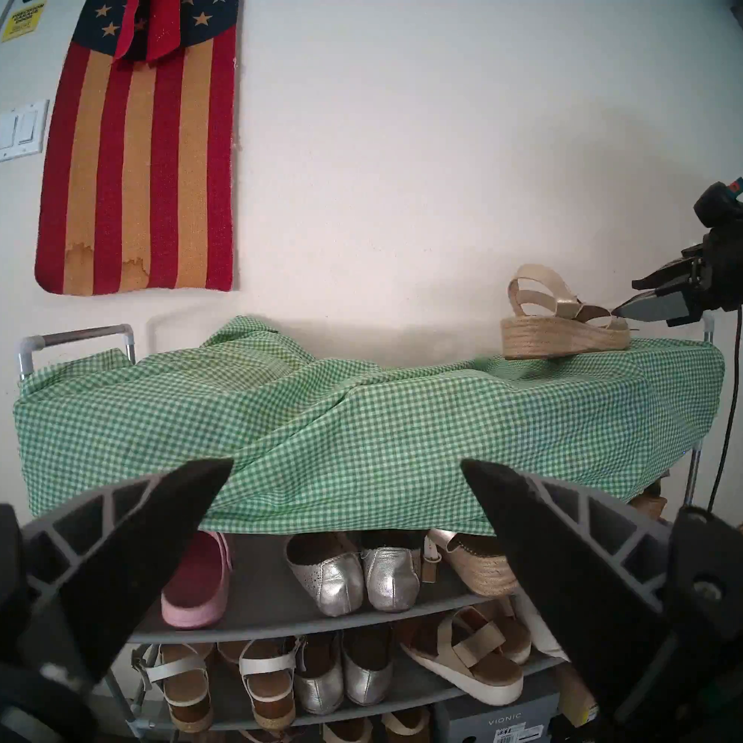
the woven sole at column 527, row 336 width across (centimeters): 5
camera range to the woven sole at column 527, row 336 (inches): 18
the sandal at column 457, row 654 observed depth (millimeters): 442
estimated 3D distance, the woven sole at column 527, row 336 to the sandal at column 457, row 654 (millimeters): 433
